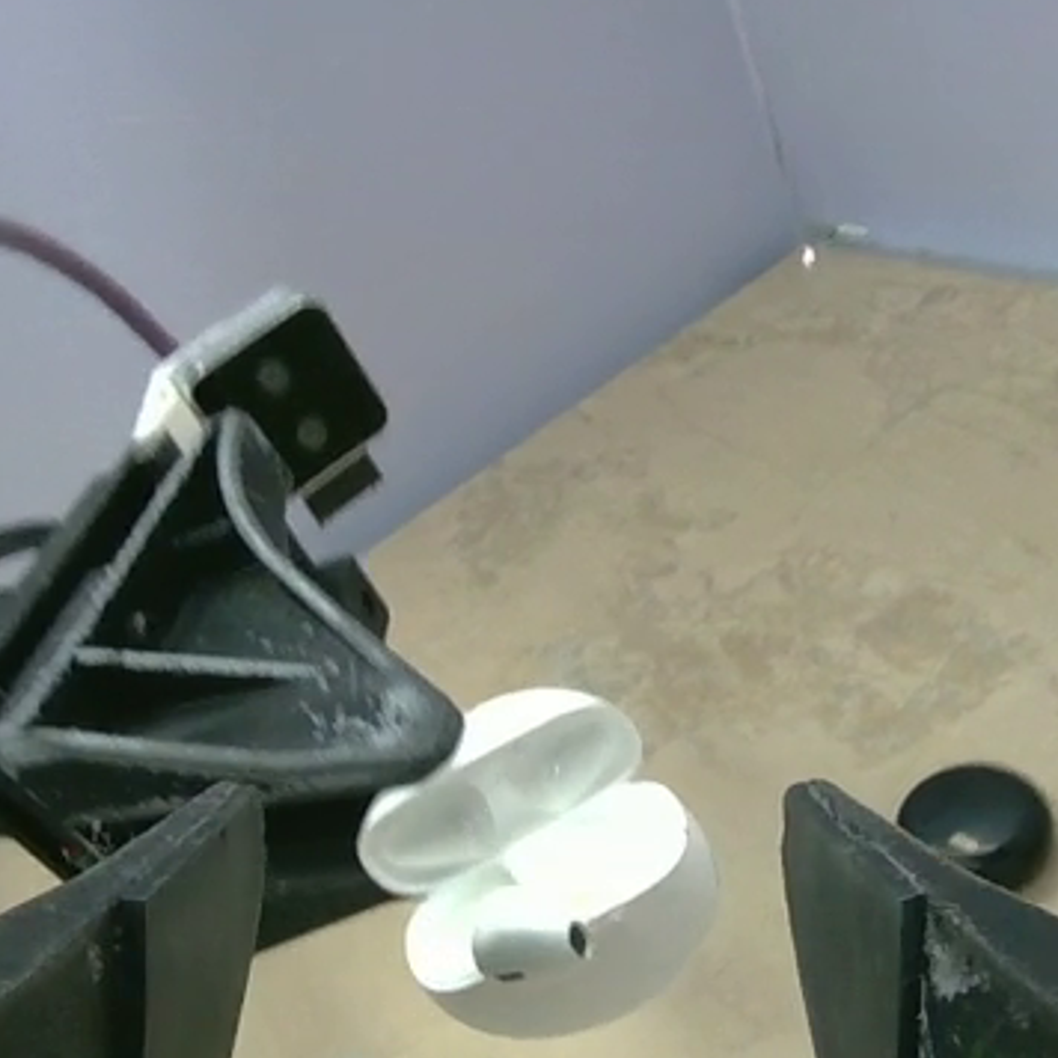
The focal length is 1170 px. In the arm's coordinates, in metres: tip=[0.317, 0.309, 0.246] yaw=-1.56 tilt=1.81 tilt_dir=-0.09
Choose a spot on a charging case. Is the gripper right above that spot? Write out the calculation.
Charging case: pixel (551, 848)
Where the gripper would land: below the picture
Gap right in the picture ≈ -0.007 m
Gap up in the picture ≈ 0.019 m
Picture right, in the arm's axes = (cos(yaw), sin(yaw)) = (cos(-1.56), sin(-1.56)) = (0.011, -1.000)
Picture up, in the arm's axes = (-sin(yaw), cos(yaw)) = (1.000, 0.011)
Move = gap right × picture right + gap up × picture up = -0.007 × (0.011, -1.000) + 0.019 × (1.000, 0.011) = (0.019, 0.007) m
Goal = tip + move = (0.317, 0.309) + (0.019, 0.007) = (0.336, 0.316) m
Length of the move = √(0.019² + 0.007²) = 0.02025 m
Lined up (within 0.02 m)? 0.02025 ≥ 0.02, so no
